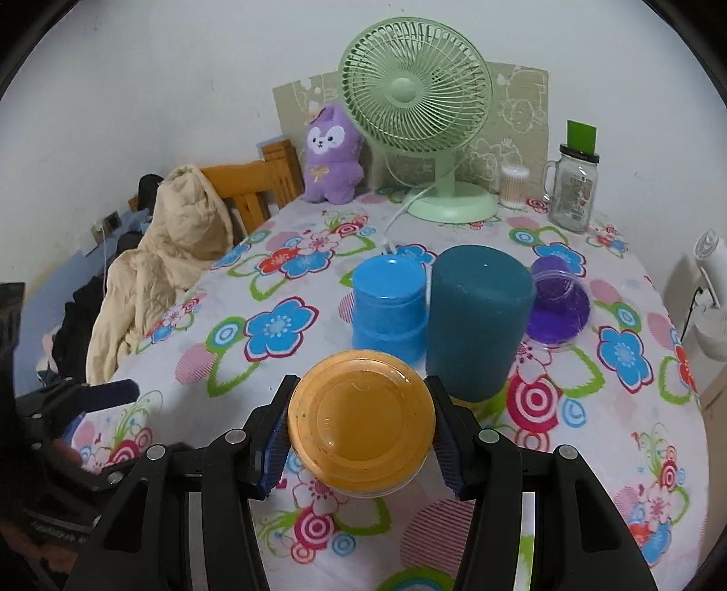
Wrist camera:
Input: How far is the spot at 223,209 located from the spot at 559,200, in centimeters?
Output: About 85.4cm.
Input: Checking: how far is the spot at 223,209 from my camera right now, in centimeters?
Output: Around 74.3cm.
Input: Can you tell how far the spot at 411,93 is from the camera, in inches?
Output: Estimated at 10.6in.
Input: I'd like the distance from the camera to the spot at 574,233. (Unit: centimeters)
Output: I'd say 36.0cm.
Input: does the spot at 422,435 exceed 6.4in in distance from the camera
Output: no
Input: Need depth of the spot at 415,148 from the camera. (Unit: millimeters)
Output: The depth is 353mm.
